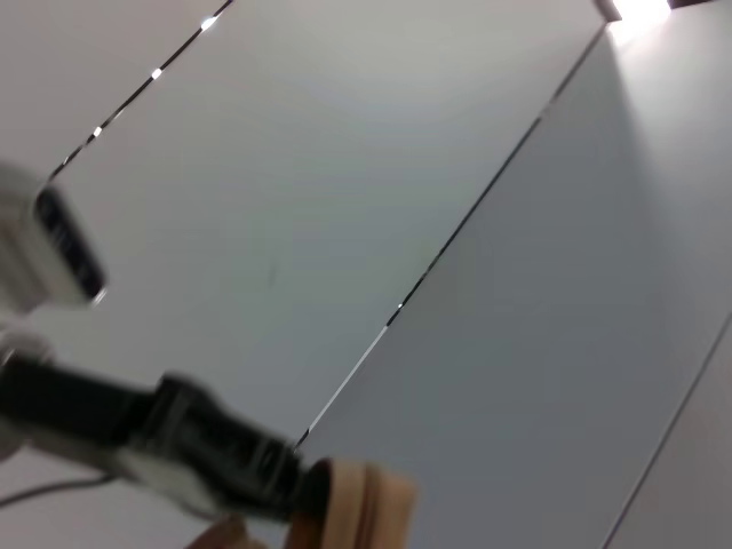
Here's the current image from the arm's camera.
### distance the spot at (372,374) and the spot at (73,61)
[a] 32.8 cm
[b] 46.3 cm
[b]

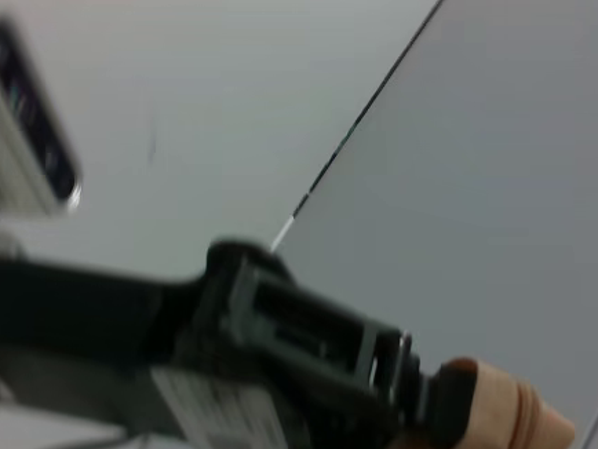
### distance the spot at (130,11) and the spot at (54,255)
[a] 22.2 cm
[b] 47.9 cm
[a]

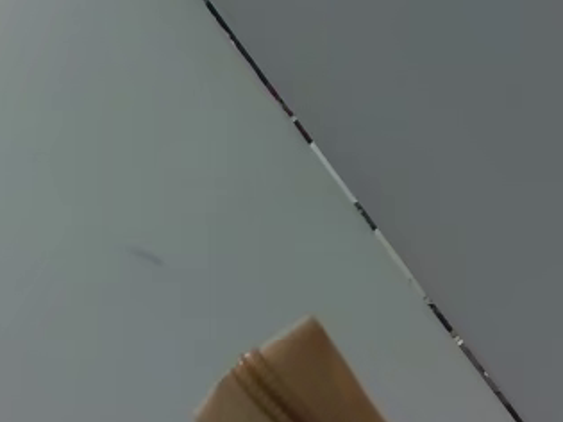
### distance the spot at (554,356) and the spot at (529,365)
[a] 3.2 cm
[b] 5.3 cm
[a]

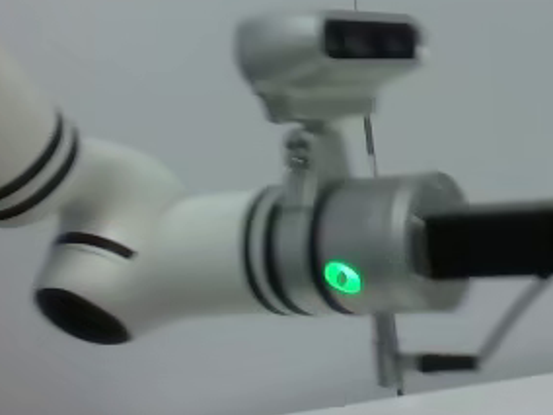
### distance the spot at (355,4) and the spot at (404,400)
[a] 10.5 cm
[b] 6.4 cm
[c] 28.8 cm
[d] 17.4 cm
[c]

